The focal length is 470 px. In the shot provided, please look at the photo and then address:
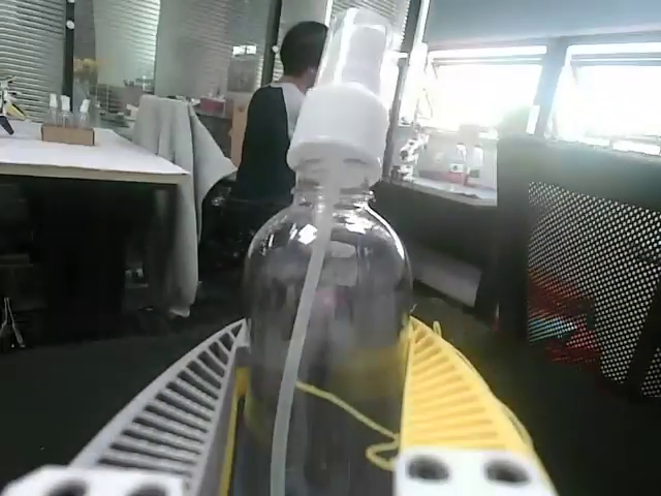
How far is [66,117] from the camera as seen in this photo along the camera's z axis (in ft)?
4.90

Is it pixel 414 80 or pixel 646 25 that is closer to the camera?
pixel 646 25

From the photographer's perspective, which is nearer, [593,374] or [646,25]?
[593,374]

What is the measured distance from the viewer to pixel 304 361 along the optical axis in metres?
0.10

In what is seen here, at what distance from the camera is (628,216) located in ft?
1.29

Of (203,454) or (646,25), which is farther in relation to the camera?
(646,25)

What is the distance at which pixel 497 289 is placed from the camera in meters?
0.52

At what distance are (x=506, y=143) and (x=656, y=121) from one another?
1863 mm

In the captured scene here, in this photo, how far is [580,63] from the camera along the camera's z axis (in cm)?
205.5

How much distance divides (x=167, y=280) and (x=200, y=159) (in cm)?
39.3

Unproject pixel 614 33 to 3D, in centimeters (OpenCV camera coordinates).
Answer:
(123.0, -86.9, 195.0)

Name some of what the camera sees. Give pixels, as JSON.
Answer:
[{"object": "clear bottle", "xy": [325, 310]}]

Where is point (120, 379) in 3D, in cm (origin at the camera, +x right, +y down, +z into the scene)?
(-14.2, 9.8, 33.8)

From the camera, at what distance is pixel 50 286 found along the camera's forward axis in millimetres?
1433

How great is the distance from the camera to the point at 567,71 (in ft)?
6.92

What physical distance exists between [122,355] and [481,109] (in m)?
2.42

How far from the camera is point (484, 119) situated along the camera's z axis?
2416mm

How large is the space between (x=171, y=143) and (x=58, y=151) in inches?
12.33
